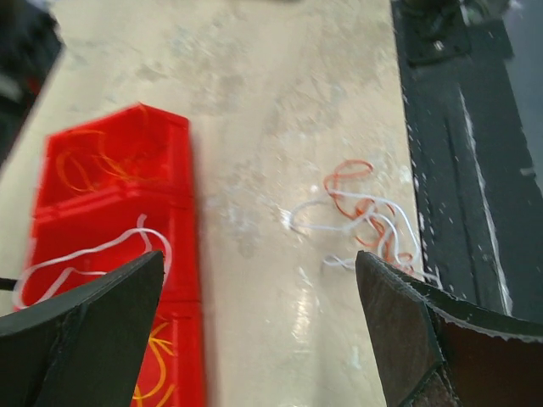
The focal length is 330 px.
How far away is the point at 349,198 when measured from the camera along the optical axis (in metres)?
0.371

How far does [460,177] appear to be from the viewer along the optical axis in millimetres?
343

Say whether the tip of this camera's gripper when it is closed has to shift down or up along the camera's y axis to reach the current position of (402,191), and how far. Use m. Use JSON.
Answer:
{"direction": "up", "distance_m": 0.041}

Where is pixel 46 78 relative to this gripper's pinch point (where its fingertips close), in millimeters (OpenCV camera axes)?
(-107, -88, 15)

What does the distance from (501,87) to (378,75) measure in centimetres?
13.8

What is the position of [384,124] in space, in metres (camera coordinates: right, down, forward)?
(0.129, -0.098, 0.395)

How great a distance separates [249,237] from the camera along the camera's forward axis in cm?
38.4

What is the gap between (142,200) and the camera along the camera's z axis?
35.5 cm

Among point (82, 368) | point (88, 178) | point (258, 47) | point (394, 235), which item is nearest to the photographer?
point (82, 368)

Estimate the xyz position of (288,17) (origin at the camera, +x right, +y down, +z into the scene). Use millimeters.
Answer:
(19, -293, 508)

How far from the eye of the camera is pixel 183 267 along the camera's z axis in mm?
347

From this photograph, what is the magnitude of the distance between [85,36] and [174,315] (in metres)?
0.606

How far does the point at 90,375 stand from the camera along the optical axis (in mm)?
89

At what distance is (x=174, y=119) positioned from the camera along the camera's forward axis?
423 mm

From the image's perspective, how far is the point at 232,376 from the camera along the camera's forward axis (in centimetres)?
33.0

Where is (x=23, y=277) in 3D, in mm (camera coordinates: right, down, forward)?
(-263, 74, 338)

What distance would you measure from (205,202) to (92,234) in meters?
0.141

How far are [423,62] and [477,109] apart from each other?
0.307 ft

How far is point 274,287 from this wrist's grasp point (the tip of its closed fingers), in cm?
21.6

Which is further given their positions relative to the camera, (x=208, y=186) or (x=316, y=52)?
(x=316, y=52)

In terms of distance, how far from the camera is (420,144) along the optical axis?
1.219ft

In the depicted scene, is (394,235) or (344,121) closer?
(394,235)

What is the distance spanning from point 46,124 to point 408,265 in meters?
0.611

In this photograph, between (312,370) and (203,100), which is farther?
(203,100)

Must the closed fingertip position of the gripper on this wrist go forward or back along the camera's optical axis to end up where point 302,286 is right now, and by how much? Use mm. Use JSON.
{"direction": "forward", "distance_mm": 199}

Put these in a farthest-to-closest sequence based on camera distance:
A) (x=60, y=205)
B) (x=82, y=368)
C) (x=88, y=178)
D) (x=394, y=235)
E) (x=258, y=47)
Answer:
(x=258, y=47) > (x=88, y=178) > (x=60, y=205) > (x=394, y=235) > (x=82, y=368)

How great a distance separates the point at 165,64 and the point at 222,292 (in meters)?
0.392
